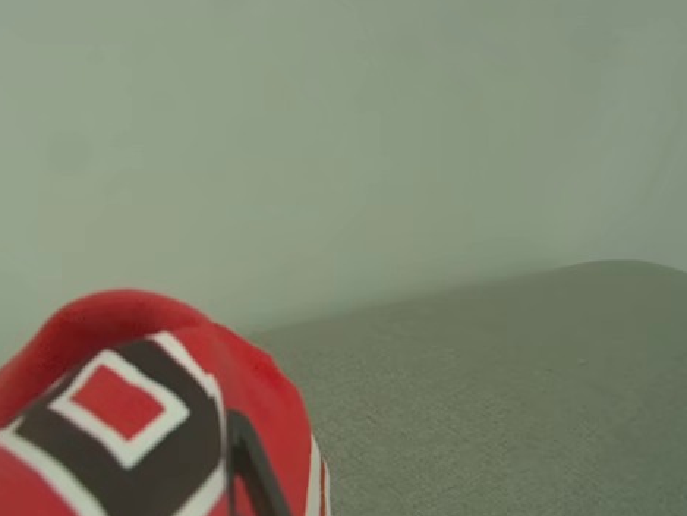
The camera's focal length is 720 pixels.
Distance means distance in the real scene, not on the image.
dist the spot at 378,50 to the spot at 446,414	24.6 cm.
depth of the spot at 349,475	35.2 cm.
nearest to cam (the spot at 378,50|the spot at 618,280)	The spot at 378,50.
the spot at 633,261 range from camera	77.0 cm.
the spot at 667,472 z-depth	43.5 cm.
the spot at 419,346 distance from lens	49.2 cm.
